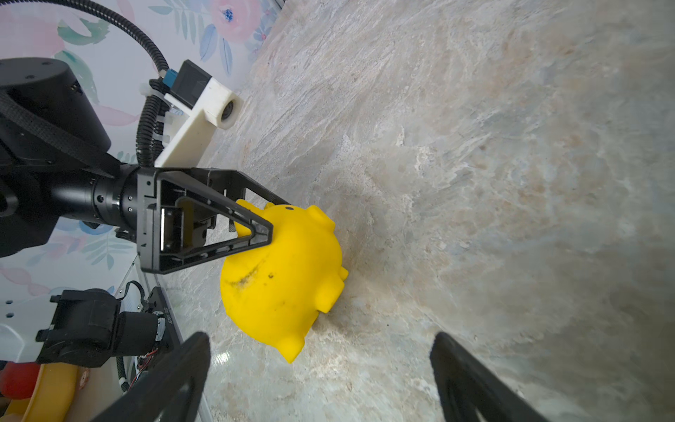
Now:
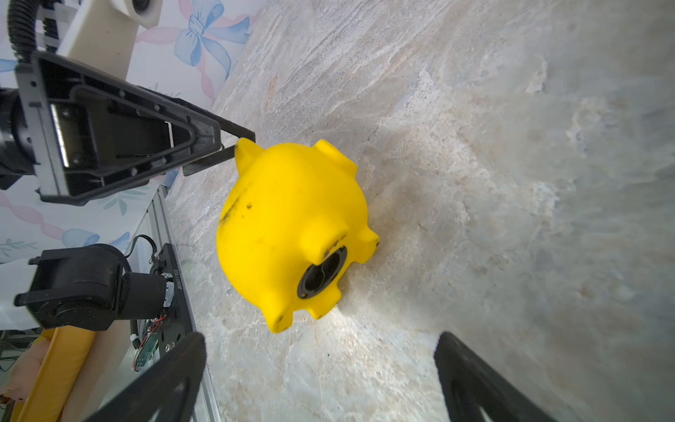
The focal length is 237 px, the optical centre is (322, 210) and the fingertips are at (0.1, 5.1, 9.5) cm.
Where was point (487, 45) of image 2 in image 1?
[376, 119]
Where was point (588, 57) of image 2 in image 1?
[421, 125]
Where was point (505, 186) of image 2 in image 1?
[389, 199]
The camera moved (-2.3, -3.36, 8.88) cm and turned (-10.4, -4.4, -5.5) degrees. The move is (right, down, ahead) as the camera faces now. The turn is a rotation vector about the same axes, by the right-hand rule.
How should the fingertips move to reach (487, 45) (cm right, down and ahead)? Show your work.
Same point in image 1: (376, 119)
Lens distortion: small
Corrected for the turn = (376, 119) rotated by (10.4, 4.4, 5.5) degrees = (413, 70)
Parallax in x = 413 - 487 = -74 px
Pixels from centre = 413 - 322 = 91 px
Depth = (focal length · move right - pixels from centre · move ahead) / parallax = (237 · (-2.3) - 91 · 8.88) / (-74) = (-545.1 - 808.08) / (-74) = -1353.18 / (-74) = 18.3 cm
Right of the camera ≈ 12.9 cm
Down from the camera ≈ -12.0 cm
Offset = (right, down, depth) - fingertips = (12.9, -12.0, 18.3) - (0.1, 5.1, 9.5) = (12.8, -17.1, 8.8) cm
Is that point where the fingertips would close? no
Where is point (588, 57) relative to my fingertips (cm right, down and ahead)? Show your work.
Same point in image 1: (421, 125)
Lens distortion: small
Corrected for the turn = (421, 125) rotated by (10.4, 4.4, 5.5) degrees = (464, 80)
Parallax in x = 464 - 588 = -124 px
Pixels from centre = 464 - 322 = 142 px
Depth = (focal length · move right - pixels from centre · move ahead) / parallax = (237 · (-2.3) - 142 · 8.88) / (-124) = (-545.1 - 1260.96) / (-124) = -1806.06 / (-124) = 14.6 cm
Right of the camera ≈ 16.5 cm
Down from the camera ≈ -8.9 cm
Offset = (right, down, depth) - fingertips = (16.5, -8.9, 14.6) - (0.1, 5.1, 9.5) = (16.4, -14.0, 5.1) cm
Is that point where the fingertips would close? no
